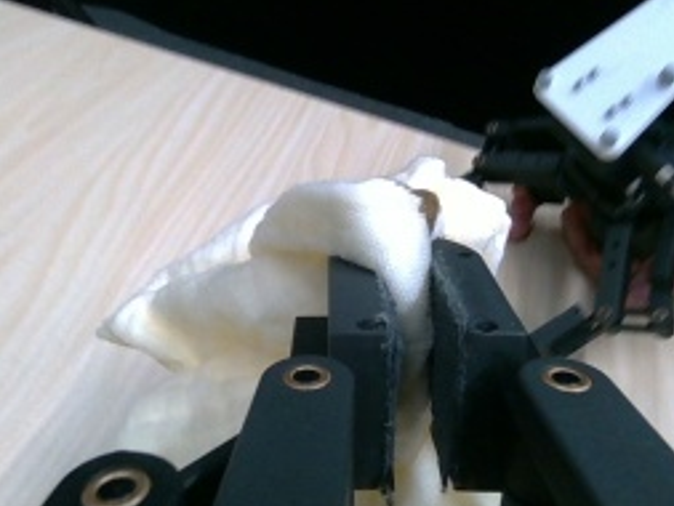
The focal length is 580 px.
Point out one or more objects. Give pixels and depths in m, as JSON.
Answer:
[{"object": "cloth", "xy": [318, 238], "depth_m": 0.111}]

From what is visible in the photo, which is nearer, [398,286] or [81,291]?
[398,286]

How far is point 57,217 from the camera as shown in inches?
11.95

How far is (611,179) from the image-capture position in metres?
0.266

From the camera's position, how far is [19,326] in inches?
10.05

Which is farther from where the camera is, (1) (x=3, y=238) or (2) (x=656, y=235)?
(1) (x=3, y=238)

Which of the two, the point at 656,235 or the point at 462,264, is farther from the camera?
the point at 656,235

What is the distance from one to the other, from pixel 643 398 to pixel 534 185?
124mm

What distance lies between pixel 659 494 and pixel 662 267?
0.230 metres

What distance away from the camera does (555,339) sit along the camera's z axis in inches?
10.25

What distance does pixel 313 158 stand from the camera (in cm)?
37.7

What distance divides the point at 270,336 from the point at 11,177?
0.257 meters

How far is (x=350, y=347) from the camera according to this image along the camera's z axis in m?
0.081

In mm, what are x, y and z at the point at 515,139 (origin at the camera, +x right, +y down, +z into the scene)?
(99, -63, 319)

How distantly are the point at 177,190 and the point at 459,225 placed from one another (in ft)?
0.781

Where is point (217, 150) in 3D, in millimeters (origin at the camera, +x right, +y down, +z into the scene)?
(-75, -64, 365)

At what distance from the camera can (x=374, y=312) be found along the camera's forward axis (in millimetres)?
86

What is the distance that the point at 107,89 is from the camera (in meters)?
0.391
